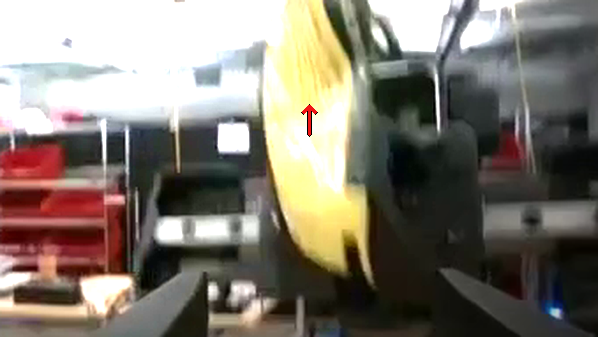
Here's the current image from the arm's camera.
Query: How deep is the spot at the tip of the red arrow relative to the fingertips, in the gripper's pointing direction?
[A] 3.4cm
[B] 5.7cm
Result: A
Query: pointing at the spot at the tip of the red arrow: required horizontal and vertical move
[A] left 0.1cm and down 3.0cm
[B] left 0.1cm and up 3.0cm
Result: B
